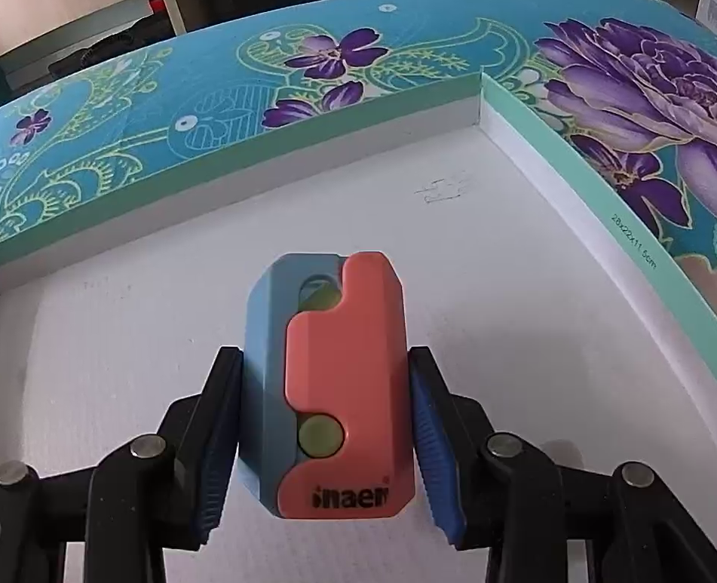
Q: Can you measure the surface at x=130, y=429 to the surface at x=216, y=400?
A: 8.7 cm
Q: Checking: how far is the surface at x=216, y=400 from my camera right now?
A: 9.4 cm
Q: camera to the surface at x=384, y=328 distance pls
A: 11.3 cm
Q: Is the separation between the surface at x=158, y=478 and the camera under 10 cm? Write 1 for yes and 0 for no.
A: 1
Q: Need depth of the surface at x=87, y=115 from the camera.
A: 27.7 cm
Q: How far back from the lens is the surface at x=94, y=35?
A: 123.6 cm
